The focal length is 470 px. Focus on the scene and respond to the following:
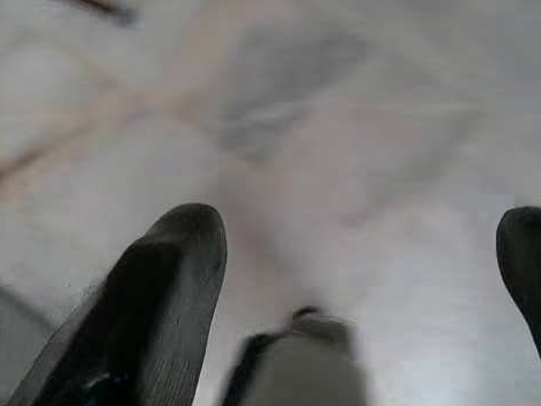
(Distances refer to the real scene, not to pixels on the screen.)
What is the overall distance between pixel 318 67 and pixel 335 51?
38 millimetres

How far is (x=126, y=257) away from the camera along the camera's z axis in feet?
0.23

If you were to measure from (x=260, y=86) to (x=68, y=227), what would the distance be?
0.36 meters

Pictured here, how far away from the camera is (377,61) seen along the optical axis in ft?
2.32

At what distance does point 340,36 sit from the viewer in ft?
2.35

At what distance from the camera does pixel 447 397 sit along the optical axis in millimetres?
559

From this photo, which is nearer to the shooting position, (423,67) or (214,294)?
(214,294)

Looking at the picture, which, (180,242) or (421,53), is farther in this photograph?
(421,53)

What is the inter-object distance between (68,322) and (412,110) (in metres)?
0.69

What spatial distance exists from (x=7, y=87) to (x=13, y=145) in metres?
0.10

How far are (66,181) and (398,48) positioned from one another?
55.3 cm

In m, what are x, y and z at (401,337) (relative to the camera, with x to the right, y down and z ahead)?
(0.165, 0.168, 0.584)

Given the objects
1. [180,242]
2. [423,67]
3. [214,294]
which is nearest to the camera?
[180,242]

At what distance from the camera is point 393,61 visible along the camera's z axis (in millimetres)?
707

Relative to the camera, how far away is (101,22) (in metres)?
0.77

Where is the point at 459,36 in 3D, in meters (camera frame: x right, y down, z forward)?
(0.296, -0.260, 0.711)

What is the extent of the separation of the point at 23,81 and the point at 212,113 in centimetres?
32.1

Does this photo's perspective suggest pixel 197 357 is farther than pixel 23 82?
No

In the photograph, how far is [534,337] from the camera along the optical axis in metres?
0.09

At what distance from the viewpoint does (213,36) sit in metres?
0.74

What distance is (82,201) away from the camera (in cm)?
73.0

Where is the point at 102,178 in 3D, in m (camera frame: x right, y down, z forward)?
(-0.257, -0.037, 0.731)

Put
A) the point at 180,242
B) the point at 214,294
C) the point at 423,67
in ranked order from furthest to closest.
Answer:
the point at 423,67, the point at 214,294, the point at 180,242
